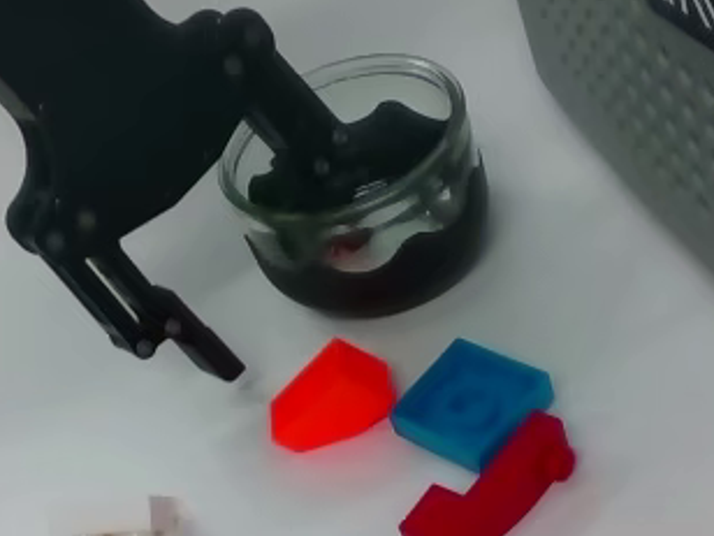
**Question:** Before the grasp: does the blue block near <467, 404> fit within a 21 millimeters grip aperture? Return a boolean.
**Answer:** False

